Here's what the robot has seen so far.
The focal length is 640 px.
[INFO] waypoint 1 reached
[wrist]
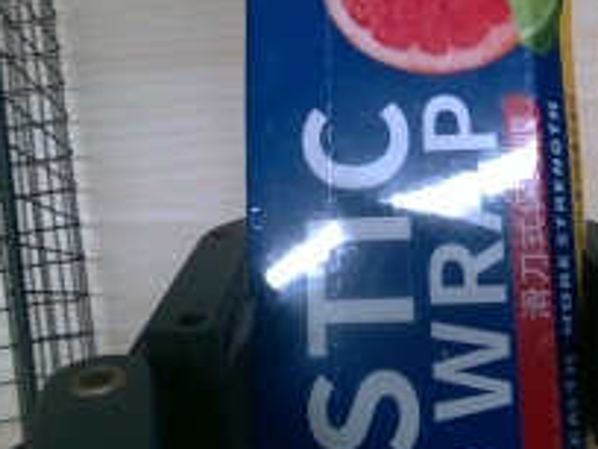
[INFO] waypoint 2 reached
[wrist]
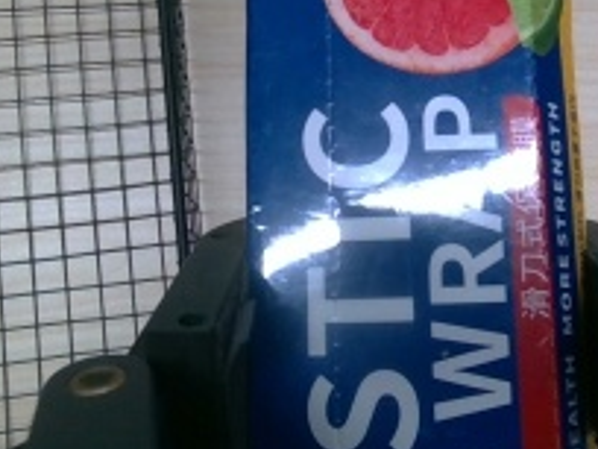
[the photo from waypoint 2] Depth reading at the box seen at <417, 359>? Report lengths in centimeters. I'd say 7.6 cm.
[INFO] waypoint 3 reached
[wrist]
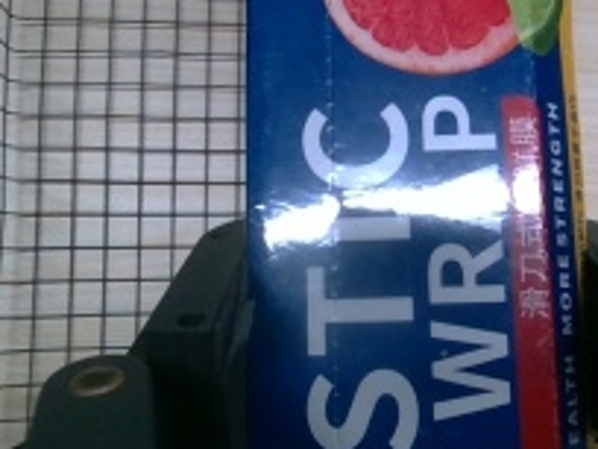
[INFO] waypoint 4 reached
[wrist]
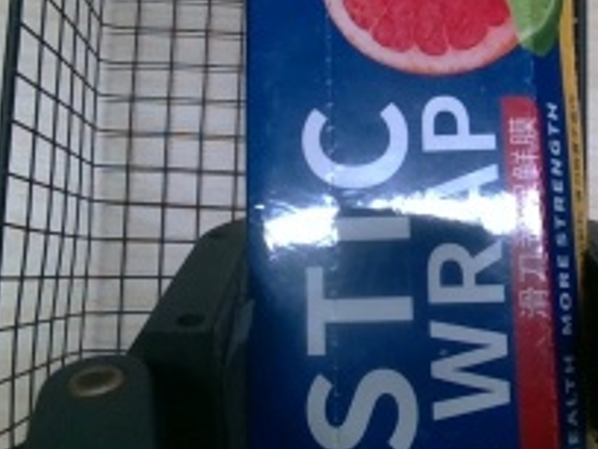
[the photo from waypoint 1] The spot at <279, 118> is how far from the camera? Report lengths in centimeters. 8.3 cm, roughly.
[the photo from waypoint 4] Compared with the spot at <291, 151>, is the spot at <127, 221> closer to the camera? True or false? false
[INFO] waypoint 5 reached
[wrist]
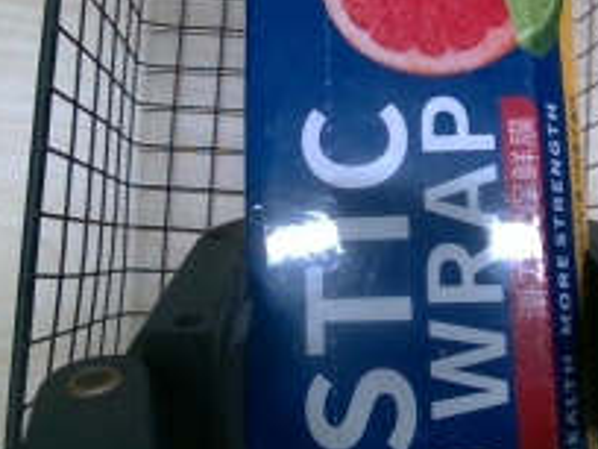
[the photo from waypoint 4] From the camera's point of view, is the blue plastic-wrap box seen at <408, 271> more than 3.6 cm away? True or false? true
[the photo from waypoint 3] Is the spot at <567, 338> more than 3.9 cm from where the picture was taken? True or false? true
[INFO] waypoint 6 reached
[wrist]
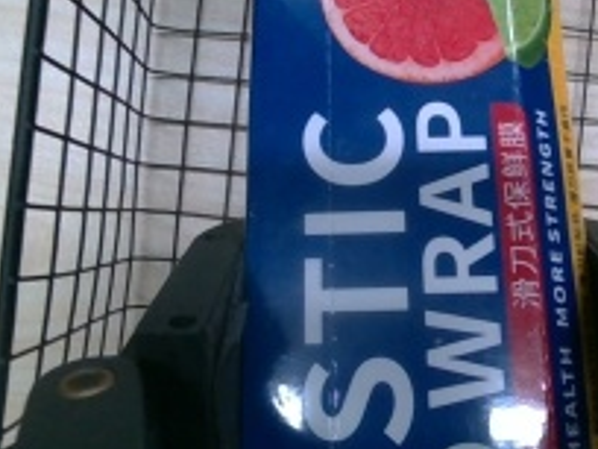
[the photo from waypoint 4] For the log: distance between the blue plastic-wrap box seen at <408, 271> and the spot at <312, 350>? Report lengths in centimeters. Around 1.5 cm, point to point.
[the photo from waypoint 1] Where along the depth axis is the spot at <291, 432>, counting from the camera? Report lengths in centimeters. Around 7.7 cm.
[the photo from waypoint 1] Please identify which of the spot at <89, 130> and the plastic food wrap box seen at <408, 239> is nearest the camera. The plastic food wrap box seen at <408, 239>, it seems.
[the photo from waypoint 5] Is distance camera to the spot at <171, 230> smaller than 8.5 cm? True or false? false
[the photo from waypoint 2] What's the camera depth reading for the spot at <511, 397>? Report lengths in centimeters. I'd say 7.4 cm.
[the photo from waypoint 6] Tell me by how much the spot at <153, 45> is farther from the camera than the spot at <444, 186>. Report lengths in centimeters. Around 10.2 cm, I think.
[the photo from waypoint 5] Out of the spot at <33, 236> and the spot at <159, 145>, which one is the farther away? The spot at <159, 145> is deeper.
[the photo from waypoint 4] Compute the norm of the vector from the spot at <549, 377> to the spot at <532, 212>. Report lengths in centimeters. Around 2.0 cm.
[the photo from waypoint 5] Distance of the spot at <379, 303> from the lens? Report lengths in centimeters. I'd say 7.9 cm.
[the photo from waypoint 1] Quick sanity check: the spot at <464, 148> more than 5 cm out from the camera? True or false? true
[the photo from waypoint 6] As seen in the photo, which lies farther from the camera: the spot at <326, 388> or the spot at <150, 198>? It's the spot at <150, 198>.
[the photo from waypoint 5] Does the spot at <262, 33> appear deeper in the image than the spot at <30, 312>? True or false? false
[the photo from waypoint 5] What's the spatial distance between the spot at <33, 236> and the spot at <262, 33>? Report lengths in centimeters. About 7.1 cm.
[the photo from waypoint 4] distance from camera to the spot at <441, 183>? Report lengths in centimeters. About 7.8 cm.
